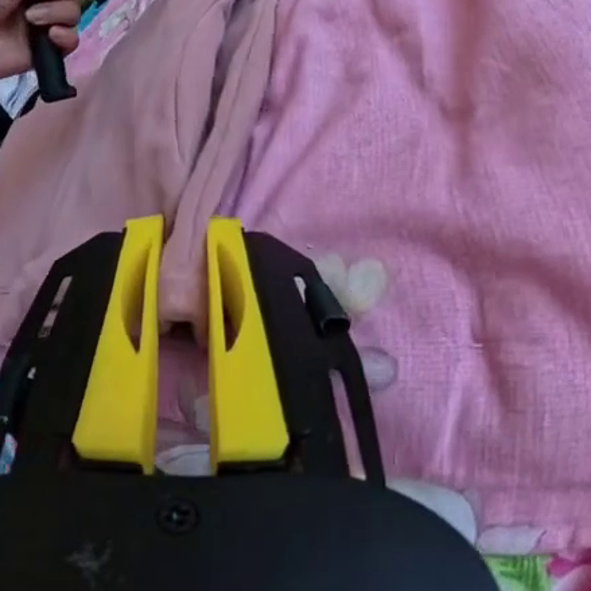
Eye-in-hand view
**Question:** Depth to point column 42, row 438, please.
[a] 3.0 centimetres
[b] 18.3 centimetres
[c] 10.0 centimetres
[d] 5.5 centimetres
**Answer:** d

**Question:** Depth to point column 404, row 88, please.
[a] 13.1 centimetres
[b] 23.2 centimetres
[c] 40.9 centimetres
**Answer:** a

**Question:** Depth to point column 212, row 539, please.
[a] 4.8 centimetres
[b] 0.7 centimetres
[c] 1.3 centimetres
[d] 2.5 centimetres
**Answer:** a

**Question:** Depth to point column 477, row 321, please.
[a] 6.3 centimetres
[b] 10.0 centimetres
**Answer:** b

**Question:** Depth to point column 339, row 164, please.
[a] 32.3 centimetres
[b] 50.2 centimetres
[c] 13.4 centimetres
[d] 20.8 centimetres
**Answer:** c

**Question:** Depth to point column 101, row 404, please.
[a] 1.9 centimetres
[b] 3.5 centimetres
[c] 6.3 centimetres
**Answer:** c

